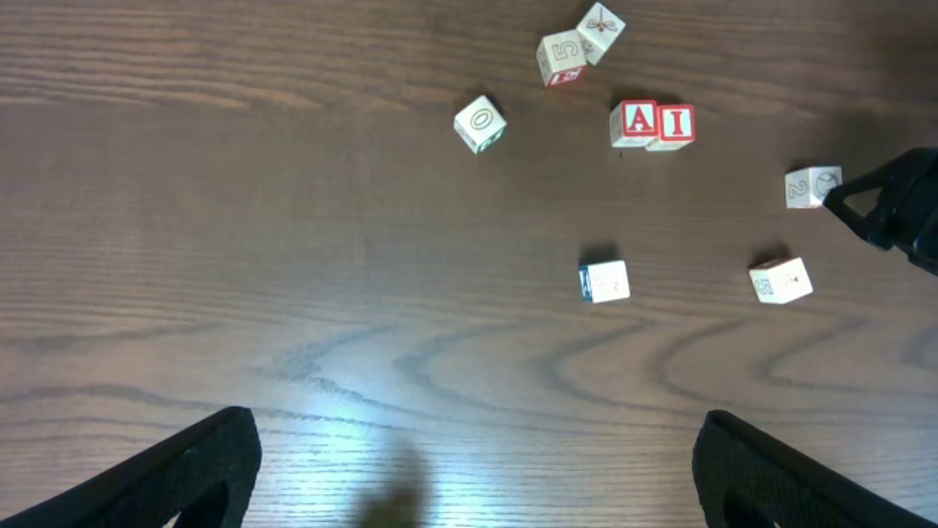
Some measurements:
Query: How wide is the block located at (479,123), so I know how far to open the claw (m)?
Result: 0.035 metres
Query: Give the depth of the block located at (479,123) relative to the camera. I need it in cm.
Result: 37.6 centimetres
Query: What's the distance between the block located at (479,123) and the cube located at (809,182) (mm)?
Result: 282 millimetres
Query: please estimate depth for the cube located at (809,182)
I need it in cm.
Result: 39.7 centimetres
